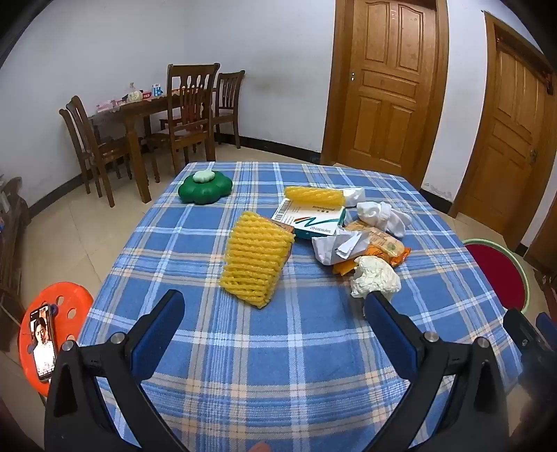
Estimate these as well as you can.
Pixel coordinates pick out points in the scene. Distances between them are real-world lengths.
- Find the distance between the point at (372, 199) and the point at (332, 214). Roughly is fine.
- 0.17 m.
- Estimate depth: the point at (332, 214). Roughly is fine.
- 0.26 m.
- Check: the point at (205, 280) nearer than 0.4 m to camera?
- Yep.
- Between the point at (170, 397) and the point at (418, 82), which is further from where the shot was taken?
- The point at (418, 82).
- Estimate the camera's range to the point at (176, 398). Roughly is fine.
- 0.12 m.
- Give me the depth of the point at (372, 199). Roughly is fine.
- 0.38 m.
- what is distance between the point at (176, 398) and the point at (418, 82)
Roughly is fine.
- 2.20 m.
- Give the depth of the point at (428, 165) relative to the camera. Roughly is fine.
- 1.39 m.
